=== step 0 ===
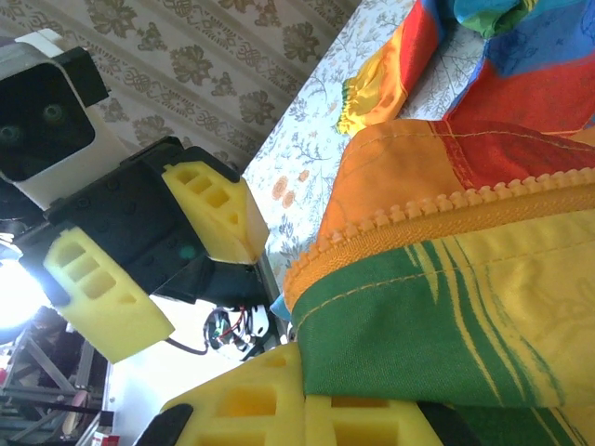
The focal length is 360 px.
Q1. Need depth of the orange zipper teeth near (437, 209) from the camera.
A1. The orange zipper teeth near (437, 209) sits about 7.3 centimetres away.

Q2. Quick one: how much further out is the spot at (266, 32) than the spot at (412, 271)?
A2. The spot at (266, 32) is 55.2 centimetres farther back.

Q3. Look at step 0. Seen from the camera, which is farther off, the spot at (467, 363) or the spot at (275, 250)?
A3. the spot at (275, 250)

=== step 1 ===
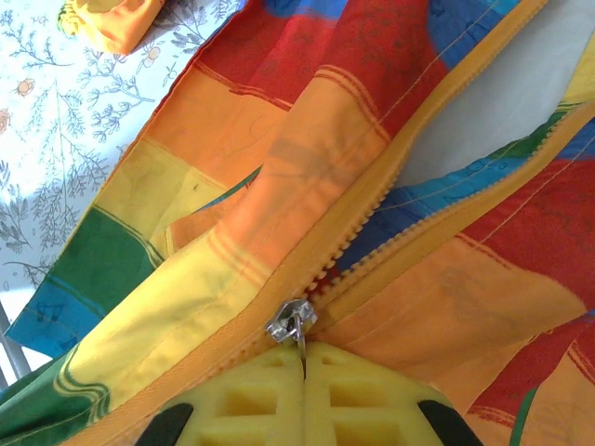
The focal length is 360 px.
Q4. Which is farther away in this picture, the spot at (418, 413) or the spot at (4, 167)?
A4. My answer is the spot at (4, 167).

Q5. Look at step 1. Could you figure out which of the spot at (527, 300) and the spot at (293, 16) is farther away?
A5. The spot at (293, 16).

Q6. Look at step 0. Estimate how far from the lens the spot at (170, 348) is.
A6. I'd estimate 63.4 centimetres.

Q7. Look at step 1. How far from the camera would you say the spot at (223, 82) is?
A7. It's about 23.1 centimetres away.

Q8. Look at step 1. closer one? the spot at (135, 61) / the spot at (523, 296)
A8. It looks like the spot at (523, 296) is nearer.

